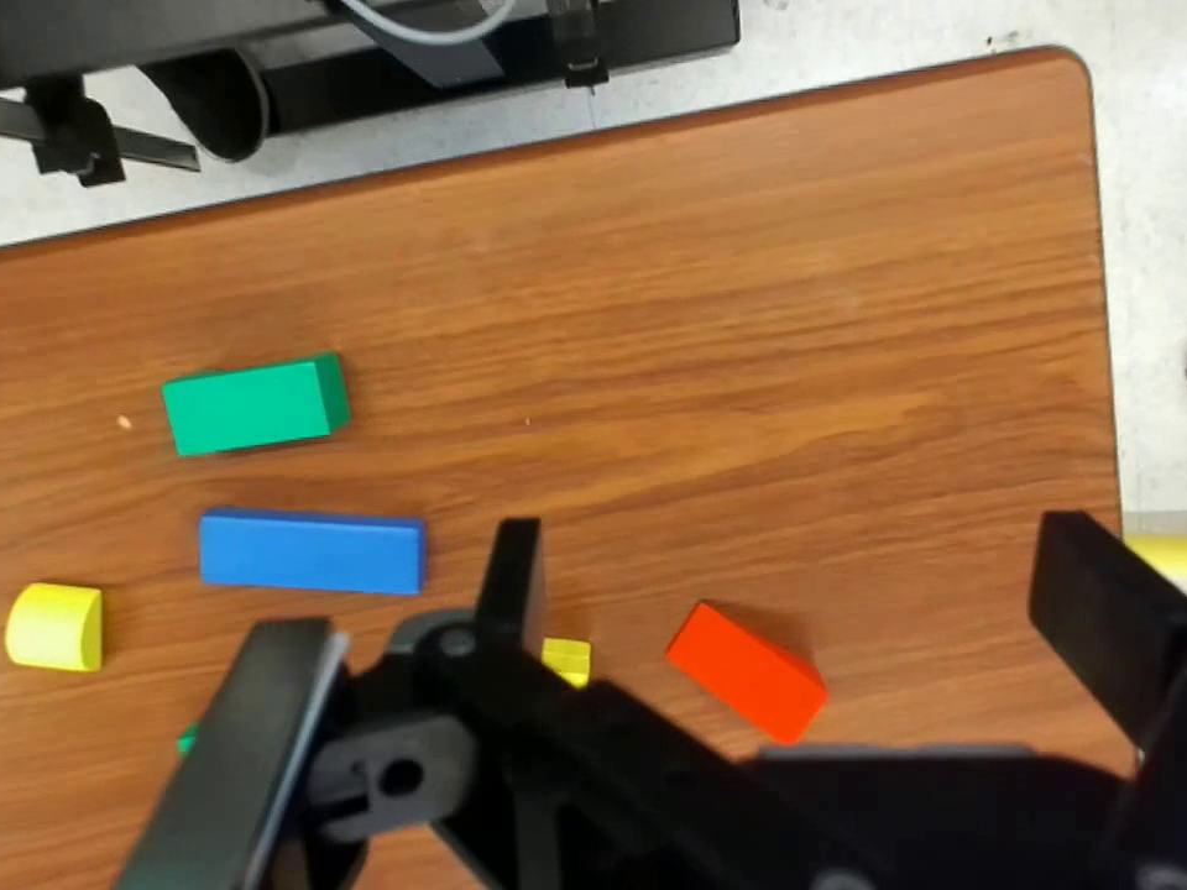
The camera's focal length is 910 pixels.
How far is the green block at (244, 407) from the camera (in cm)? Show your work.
True span ≈ 6.6 cm
Edges: (170, 420), (345, 391)
Apparent span = √((345 - 170)² + (420 - 391)²) = 177 px
Depth = focal length × true span / apparent span = 910 × 6.6 / 177 = 33.9 cm
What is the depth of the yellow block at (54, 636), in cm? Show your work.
True span ≈ 3.5 cm
Edges: (51, 668), (60, 585)
Apparent span = √((60 - 51)² + (668 - 585)²) = 83 px
Depth = focal length × true span / apparent span = 910 × 3.5 / 83 = 38.4 cm
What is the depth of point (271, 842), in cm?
8.0
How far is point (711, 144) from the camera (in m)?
0.356
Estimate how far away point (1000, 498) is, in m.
0.387
